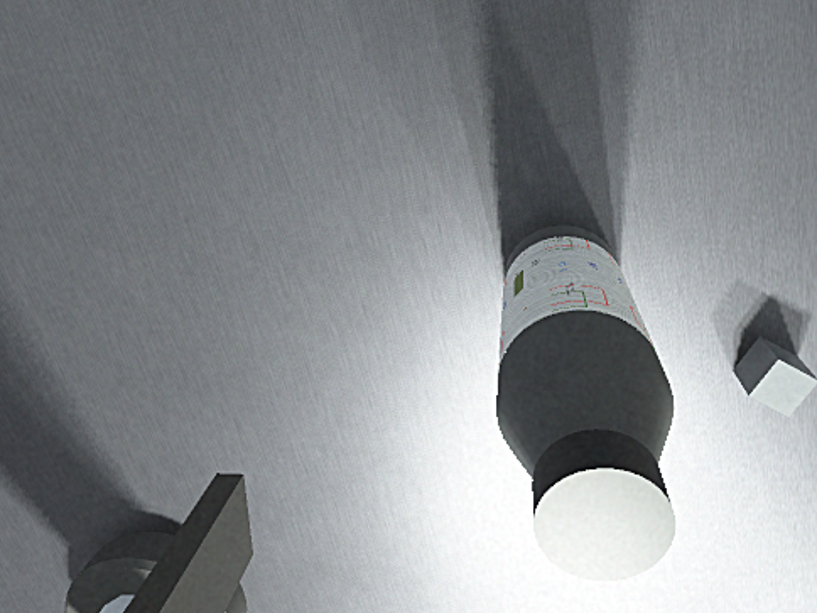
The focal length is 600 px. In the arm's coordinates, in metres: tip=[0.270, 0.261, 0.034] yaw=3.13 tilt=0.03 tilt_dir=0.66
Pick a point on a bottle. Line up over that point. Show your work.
Bottle: pixel (584, 406)
Going straight down, the gripper lands at: (538, 388)
Gap right in the picture ≈ 0.011 m
Gap up in the picture ≈ 0.002 m
Picture right, in the arm's axes = (cos(yaw), sin(yaw)) = (cos(3.13), sin(3.13)) = (-1.000, 0.012)
Picture up, in the arm's axes = (-sin(yaw), cos(yaw)) = (-0.012, -1.000)
Move = gap right · picture right + gap up · picture up = 0.011 · (-1.000, 0.012) + 0.002 · (-0.012, -1.000) = (-0.011, -0.002) m
Target = tip + move = (0.270, 0.261) + (-0.011, -0.002) = (0.259, 0.259) m
Length of the move = √((-0.011)² + (-0.002)²) = 0.011 m
Lined up already (within 0.02 m)? 0.011 < 0.02, so yes
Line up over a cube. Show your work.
Cube: pixel (775, 377)
Going straight down, the gripper lands at: (538, 388)
Gap right in the picture ≈ 0.101 m
Gap up in the picture ≈ -0.044 m
Picture right, in the arm's axes = (cos(yaw), sin(yaw)) = (cos(3.13), sin(3.13)) = (-1.000, 0.012)
Picture up, in the arm's axes = (-sin(yaw), cos(yaw)) = (-0.012, -1.000)
Move = gap right · picture right + gap up · picture up = 0.101 · (-1.000, 0.012) + (-0.044) · (-0.012, -1.000) = (-0.100, 0.045) m
Target = tip + move = (0.270, 0.261) + (-0.100, 0.045) = (0.170, 0.306) m
Length of the move = √((-0.100)² + 0.045²) = 0.110 m
Lined up already (within 0.02 m)? 0.110 ≥ 0.02, so no
